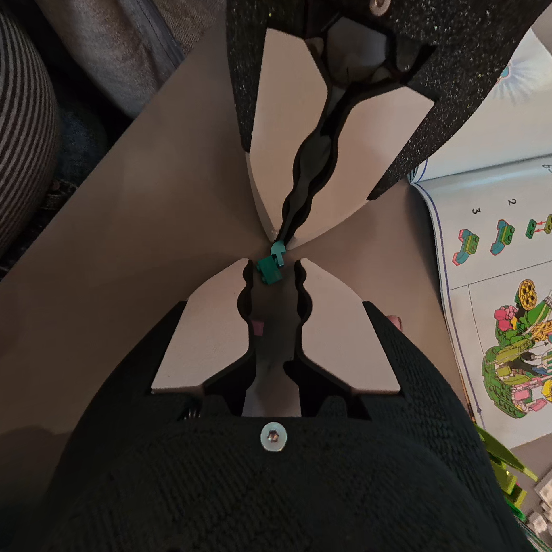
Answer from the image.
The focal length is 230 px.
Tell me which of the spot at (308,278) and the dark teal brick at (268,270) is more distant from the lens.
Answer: The dark teal brick at (268,270), it's more distant.
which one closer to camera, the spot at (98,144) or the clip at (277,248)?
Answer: It's the clip at (277,248).
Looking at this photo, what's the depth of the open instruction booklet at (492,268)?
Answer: Roughly 15.9 centimeters from the viewpoint.
